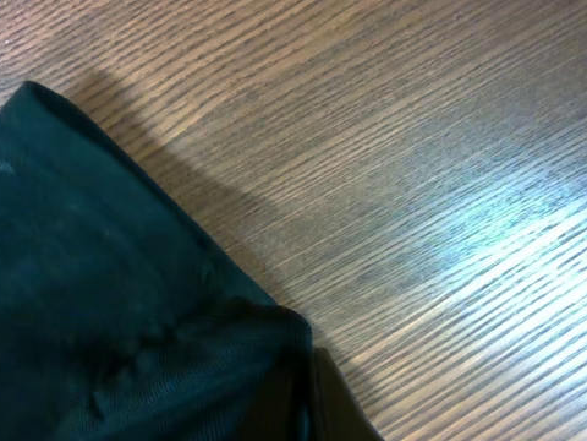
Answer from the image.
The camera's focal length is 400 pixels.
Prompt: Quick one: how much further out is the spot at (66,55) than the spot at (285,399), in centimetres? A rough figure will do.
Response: About 8 cm further away.

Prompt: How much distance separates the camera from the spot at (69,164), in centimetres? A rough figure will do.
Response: Close to 15 cm.

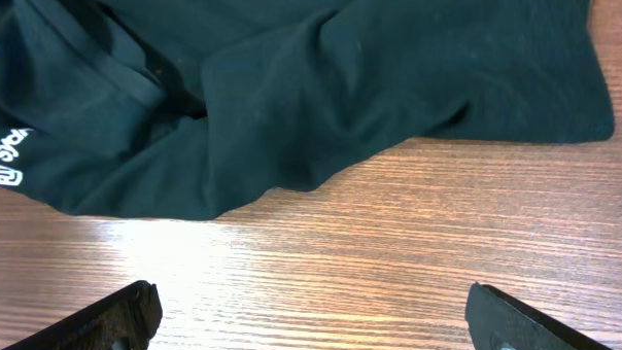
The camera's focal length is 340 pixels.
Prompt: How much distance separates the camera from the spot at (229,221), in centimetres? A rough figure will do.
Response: Close to 22 cm.

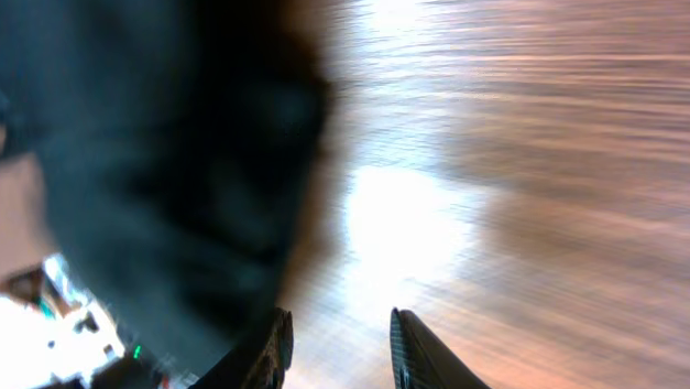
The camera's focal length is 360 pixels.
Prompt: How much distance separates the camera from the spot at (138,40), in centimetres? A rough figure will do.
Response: Close to 13 cm.

